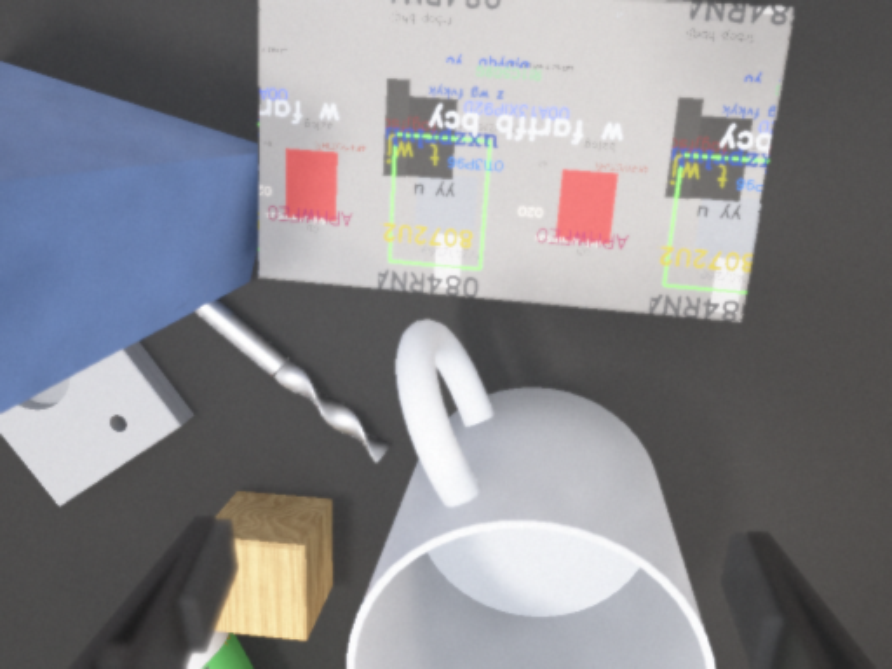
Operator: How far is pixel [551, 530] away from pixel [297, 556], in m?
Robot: roughly 0.09 m
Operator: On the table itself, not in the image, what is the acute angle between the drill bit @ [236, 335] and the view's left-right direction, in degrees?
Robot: roughly 40°
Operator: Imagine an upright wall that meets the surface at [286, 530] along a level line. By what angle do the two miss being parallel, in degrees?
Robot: roughly 0°
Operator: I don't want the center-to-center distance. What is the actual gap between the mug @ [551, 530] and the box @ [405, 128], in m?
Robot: roughly 0.01 m
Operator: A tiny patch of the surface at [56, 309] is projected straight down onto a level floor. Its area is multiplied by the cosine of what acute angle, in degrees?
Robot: roughly 90°
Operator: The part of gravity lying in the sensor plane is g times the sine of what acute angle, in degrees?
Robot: roughly 17°
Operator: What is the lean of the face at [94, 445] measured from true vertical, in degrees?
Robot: roughly 90°
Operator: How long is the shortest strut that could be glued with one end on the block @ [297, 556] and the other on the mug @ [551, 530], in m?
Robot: roughly 0.03 m
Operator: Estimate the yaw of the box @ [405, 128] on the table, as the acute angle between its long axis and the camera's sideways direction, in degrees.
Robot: roughly 4°
